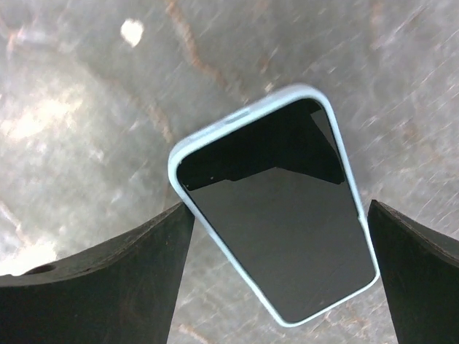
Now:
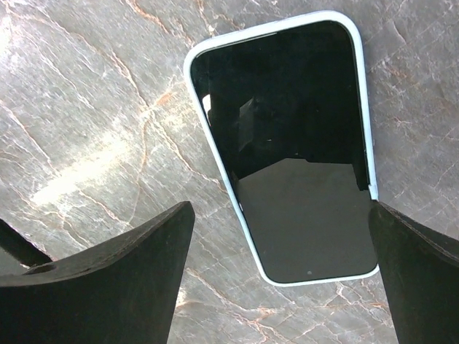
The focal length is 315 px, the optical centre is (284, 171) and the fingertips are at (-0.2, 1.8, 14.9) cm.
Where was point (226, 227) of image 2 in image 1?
[235, 276]
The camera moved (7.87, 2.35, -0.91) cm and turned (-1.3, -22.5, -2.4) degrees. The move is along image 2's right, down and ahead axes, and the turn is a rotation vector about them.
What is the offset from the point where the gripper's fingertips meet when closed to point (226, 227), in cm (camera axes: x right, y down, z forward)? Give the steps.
Match in image 1: (235, 276)
Lens distortion: small
Without the rotation = (235, 276) rotated by (1.3, 22.5, 2.4) degrees = (356, 270)
Parallax in x = 356 − 226 = 130 px
Pixels from centre = 356 − 284 = 72 px
Depth = (focal length × move right − pixels from centre × move ahead) / parallax = (315 × 7.87 − 72 × (-0.91)) / 130 = (2479.05 − (-65.52)) / 130 = 2544.57 / 130 = 19.6 cm
Right of the camera = (x − centre x) × depth / focal length = (226 − 284) × 19.6 / 315 = -3.6 cm
Down from the camera = (y − centre y) × depth / focal length = (227 − 171) × 19.6 / 315 = 3.5 cm
Offset = (right, down, depth) − fingertips = (-3.6, 3.5, 19.6) − (-0.2, 1.8, 14.9) = (-3.4, 1.7, 4.7) cm
Between the fingers? no
